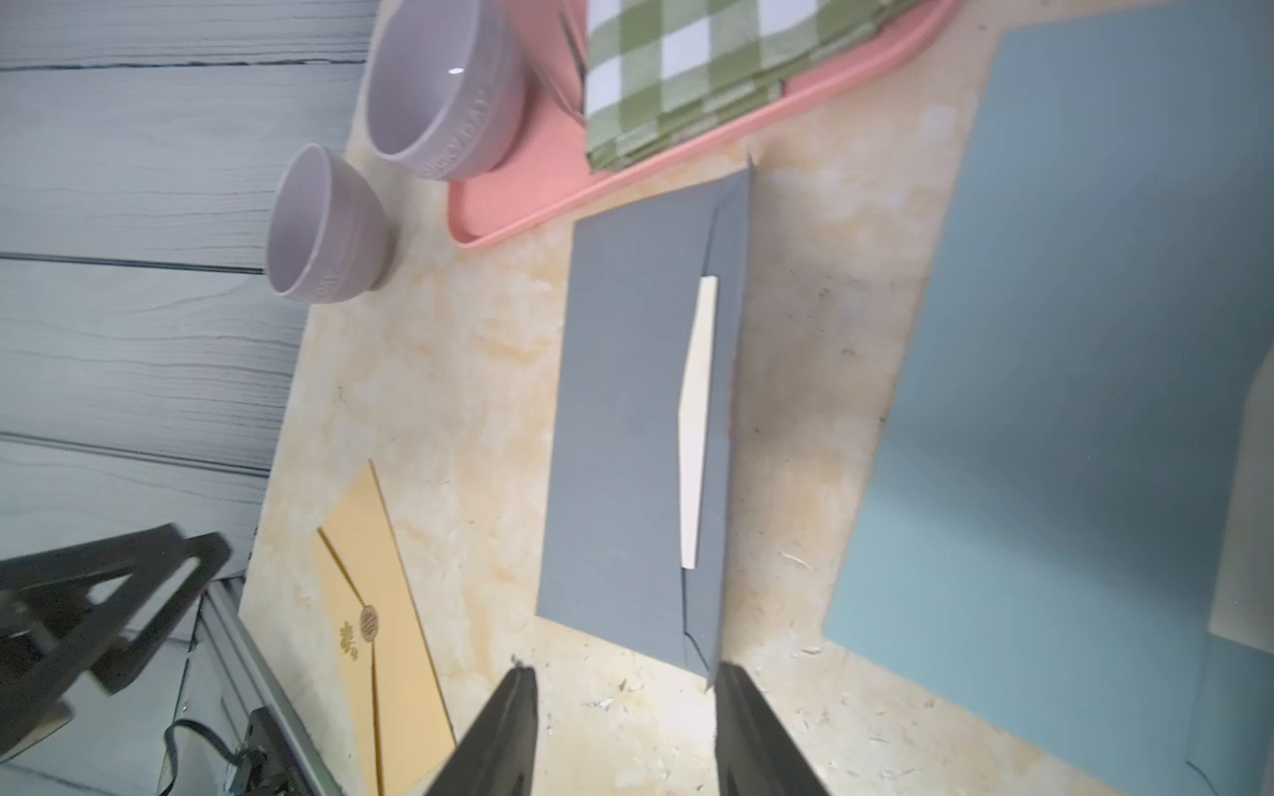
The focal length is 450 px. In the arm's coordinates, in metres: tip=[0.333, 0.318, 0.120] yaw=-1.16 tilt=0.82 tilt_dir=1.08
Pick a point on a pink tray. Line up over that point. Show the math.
Pink tray: pixel (541, 184)
Going straight down, the gripper lands at: (776, 590)
Offset right in the image ≈ -0.134 m
Offset up in the image ≈ 0.214 m
Image right, in the arm's axes = (cos(yaw), sin(yaw)) = (cos(-1.16), sin(-1.16)) = (0.399, -0.917)
Image up, in the arm's axes = (-sin(yaw), cos(yaw)) = (0.917, 0.399)
Move = offset right × image right + offset up × image up = -0.134 × (0.399, -0.917) + 0.214 × (0.917, 0.399) = (0.143, 0.208) m
New position = tip + move = (0.333, 0.318) + (0.143, 0.208) = (0.476, 0.526) m
Length of the move = √(0.143² + 0.208²) = 0.252 m
Lined up before moving (within 0.02 m)? 0.252 ≥ 0.02, so no
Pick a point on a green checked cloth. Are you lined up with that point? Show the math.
Green checked cloth: pixel (687, 62)
Going straight down, the gripper lands at: (776, 590)
Offset right in the image ≈ -0.027 m
Offset up in the image ≈ 0.227 m
Image right, in the arm's axes = (cos(yaw), sin(yaw)) = (cos(-1.16), sin(-1.16)) = (0.399, -0.917)
Image up, in the arm's axes = (-sin(yaw), cos(yaw)) = (0.917, 0.399)
Move = offset right × image right + offset up × image up = -0.027 × (0.399, -0.917) + 0.227 × (0.917, 0.399) = (0.197, 0.115) m
New position = tip + move = (0.333, 0.318) + (0.197, 0.115) = (0.530, 0.433) m
Length of the move = √(0.197² + 0.115²) = 0.228 m
Lined up (within 0.02 m)? 0.228 ≥ 0.02, so no
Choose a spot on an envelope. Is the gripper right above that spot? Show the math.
Envelope: pixel (639, 473)
Going straight down, the gripper lands at: (776, 590)
Offset right in the image ≈ -0.066 m
Offset up in the image ≈ 0.045 m
Image right, in the arm's axes = (cos(yaw), sin(yaw)) = (cos(-1.16), sin(-1.16)) = (0.399, -0.917)
Image up, in the arm's axes = (-sin(yaw), cos(yaw)) = (0.917, 0.399)
Move = offset right × image right + offset up × image up = -0.066 × (0.399, -0.917) + 0.045 × (0.917, 0.399) = (0.015, 0.078) m
New position = tip + move = (0.333, 0.318) + (0.015, 0.078) = (0.348, 0.396) m
Length of the move = √(0.015² + 0.078²) = 0.079 m
Lined up (within 0.02 m)? 0.079 ≥ 0.02, so no
